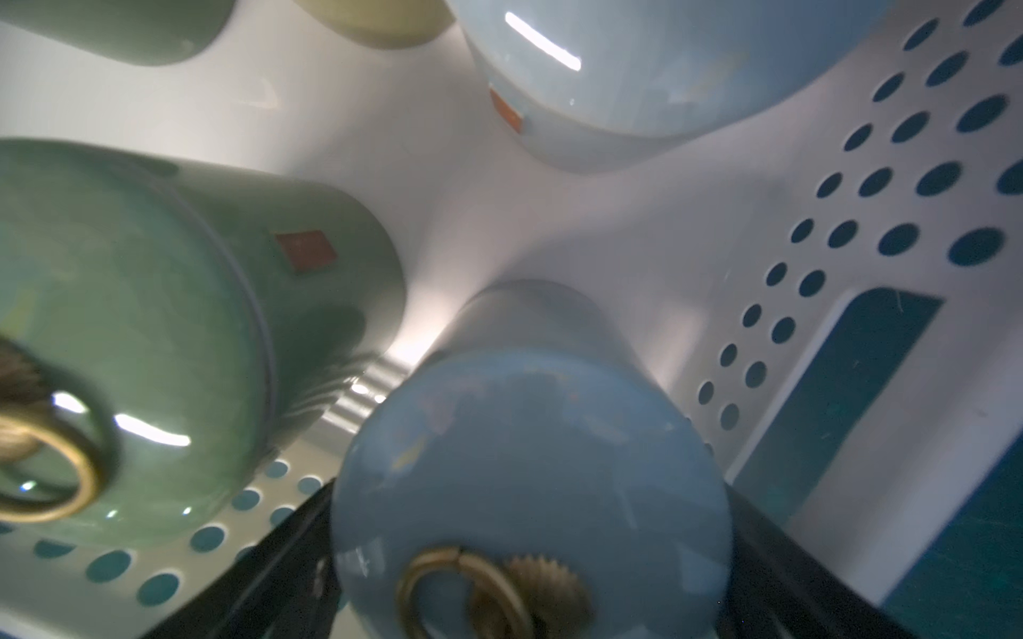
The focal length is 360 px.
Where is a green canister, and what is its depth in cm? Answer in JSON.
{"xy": [167, 333], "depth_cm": 6.1}
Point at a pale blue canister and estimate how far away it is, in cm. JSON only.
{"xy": [525, 454], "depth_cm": 6.3}
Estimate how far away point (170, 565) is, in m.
0.10
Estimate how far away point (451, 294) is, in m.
0.15
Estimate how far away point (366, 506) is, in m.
0.07
